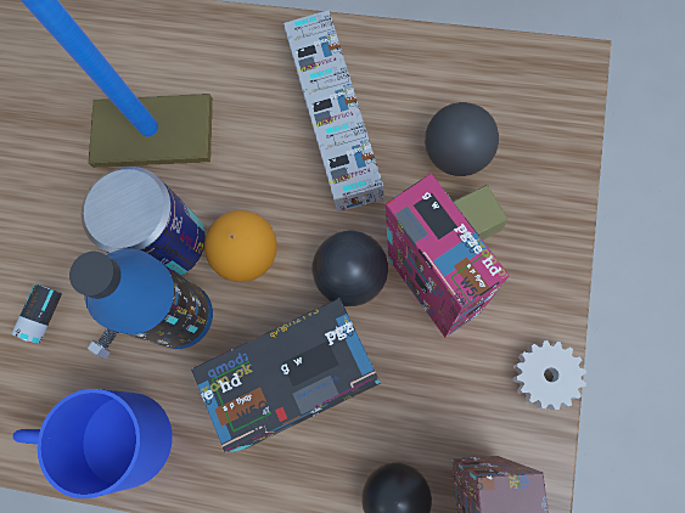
Please verify whether the lens is less than 40 cm from the mug @ (101, 443). Write 1 for yes and 0 for no.

0

What depth would a depth sensor at the camera report for the battery @ (37, 314)?

61.9 cm

delta depth the spot at (90, 18) vs the ball @ (351, 268)?

15.3 cm

Looking at this photo, what's the depth of the spot at (291, 460)?

59.5 cm

How far into the scene is the spot at (209, 404), counting from the camera?

53.6 cm

what depth is the spot at (132, 361) at

62.6 cm

